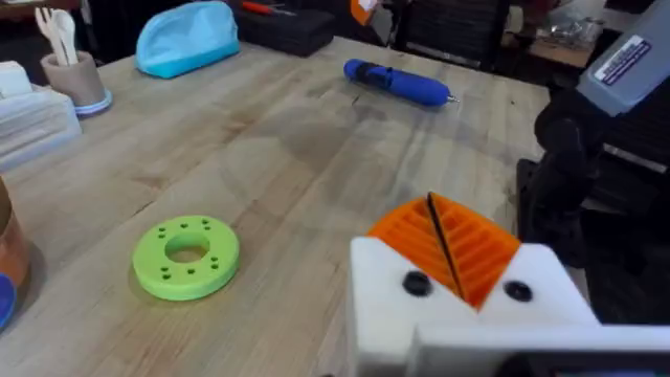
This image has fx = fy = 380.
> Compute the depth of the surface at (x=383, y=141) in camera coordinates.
around 22.4 inches
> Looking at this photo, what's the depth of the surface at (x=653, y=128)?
around 47.7 inches
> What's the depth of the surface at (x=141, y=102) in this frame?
around 22.6 inches
